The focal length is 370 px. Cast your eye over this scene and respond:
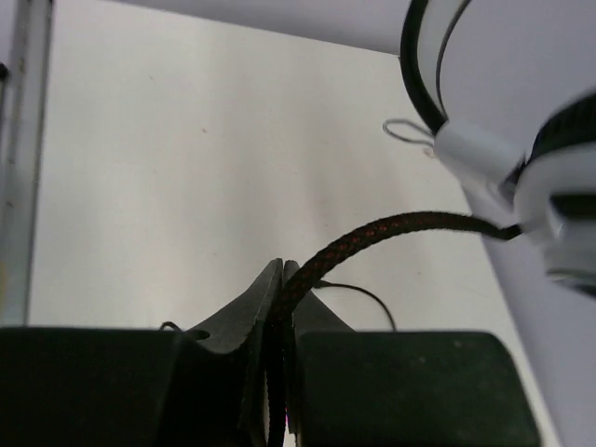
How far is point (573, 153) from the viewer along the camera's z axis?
11.0 cm

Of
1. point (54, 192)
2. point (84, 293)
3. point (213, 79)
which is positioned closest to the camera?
point (84, 293)

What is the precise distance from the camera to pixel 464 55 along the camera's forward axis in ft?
2.254

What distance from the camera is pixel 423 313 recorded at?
1.907 ft

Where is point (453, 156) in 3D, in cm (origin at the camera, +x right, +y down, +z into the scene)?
(6.1, -2.8, 14.2)

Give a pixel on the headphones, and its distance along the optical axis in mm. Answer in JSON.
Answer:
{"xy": [480, 154], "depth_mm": 135}

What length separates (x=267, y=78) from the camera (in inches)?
24.98

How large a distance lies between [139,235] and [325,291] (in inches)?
10.27

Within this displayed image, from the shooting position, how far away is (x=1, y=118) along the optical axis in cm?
43.9

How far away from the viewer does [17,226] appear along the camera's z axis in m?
0.400

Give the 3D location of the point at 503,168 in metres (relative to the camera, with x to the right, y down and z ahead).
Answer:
(0.074, -0.022, 0.130)

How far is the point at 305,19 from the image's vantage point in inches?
29.20

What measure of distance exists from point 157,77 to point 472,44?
1.843 ft

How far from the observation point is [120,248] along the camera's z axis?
0.436 m

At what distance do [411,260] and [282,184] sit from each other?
0.820 feet

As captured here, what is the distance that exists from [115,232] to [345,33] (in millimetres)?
652

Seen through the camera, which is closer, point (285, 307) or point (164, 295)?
point (285, 307)

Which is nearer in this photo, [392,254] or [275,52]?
[392,254]
